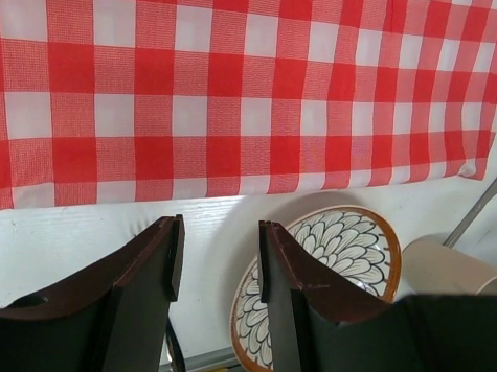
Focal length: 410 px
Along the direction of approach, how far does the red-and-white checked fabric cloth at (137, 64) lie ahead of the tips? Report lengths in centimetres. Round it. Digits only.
17

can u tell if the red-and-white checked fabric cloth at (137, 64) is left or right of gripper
left

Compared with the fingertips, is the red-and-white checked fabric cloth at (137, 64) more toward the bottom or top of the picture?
top

